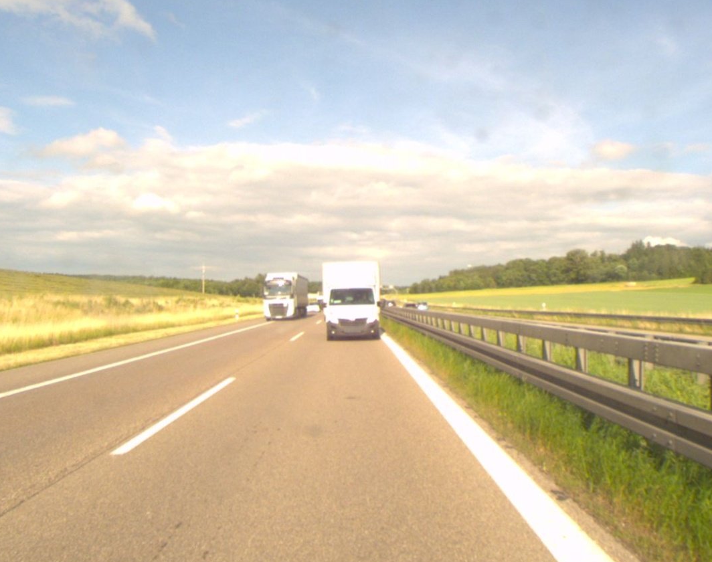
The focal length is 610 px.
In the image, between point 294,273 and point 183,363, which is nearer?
point 183,363

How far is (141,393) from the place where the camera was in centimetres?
1140

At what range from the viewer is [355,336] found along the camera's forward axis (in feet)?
74.5

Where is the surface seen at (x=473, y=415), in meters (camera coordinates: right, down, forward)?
(1.62, 1.87, 8.42)

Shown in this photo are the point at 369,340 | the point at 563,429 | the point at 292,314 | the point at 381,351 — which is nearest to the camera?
the point at 563,429

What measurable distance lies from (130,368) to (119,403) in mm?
6057

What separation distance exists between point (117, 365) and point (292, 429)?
10.6 m

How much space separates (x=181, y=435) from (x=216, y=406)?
2028 millimetres

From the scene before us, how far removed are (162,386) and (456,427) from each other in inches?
270

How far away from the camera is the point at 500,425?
7398mm

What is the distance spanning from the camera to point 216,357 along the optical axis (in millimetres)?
18305

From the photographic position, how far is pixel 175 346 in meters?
23.5

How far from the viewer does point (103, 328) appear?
102 ft

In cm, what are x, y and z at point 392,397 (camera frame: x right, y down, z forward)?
(60, 197, 1027)

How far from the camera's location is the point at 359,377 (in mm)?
12908

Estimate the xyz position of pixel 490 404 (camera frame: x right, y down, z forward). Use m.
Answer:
(1.84, 1.70, 8.36)

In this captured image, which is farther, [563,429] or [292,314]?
[292,314]

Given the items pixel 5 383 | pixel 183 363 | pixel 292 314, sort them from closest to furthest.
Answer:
pixel 5 383 → pixel 183 363 → pixel 292 314

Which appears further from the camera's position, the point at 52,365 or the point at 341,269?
the point at 341,269

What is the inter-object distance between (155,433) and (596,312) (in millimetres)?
39092

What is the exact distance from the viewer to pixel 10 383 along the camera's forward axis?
539 inches

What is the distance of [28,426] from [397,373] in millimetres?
7387

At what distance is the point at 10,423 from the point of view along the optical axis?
28.8 feet
